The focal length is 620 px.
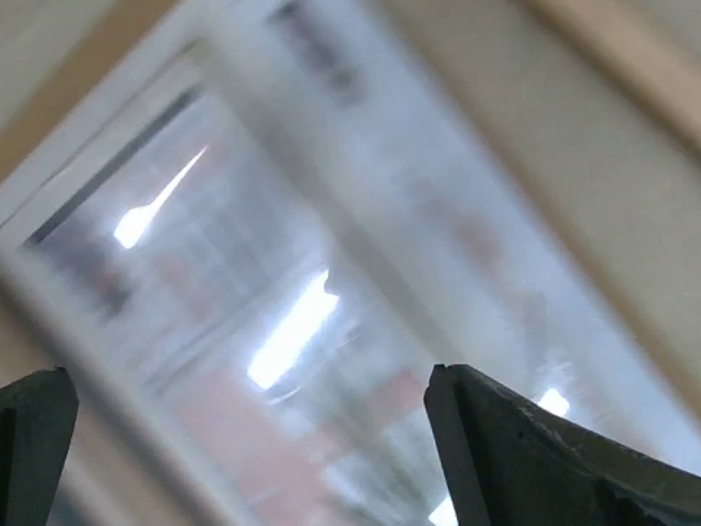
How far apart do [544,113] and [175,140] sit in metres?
0.136

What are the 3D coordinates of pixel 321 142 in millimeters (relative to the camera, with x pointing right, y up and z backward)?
(-11, 45, -231)

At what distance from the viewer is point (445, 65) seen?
22.6cm

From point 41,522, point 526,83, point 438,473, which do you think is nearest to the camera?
point 41,522

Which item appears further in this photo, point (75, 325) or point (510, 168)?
point (75, 325)

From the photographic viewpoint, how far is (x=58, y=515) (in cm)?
27.8

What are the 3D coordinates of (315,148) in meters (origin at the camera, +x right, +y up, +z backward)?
(-0.014, 0.043, -0.232)

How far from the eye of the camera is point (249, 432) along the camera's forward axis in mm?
258

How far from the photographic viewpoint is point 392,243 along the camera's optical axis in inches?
9.30

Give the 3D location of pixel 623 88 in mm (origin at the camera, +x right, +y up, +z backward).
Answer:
(93, 60, -223)

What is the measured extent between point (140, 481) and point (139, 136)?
0.500ft

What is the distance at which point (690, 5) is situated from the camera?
0.712 ft

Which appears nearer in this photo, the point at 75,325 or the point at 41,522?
the point at 41,522

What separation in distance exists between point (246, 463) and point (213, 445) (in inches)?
0.63

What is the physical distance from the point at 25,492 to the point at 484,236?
0.564ft

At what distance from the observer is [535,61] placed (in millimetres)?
224

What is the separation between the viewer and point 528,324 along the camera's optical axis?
23.8 centimetres

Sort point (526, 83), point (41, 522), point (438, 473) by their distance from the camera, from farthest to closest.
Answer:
1. point (438, 473)
2. point (526, 83)
3. point (41, 522)

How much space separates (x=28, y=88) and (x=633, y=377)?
10.24 inches

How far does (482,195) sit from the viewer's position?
0.230 metres

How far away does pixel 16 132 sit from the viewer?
243mm

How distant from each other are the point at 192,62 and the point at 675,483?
0.677 feet

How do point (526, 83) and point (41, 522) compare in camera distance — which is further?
point (526, 83)
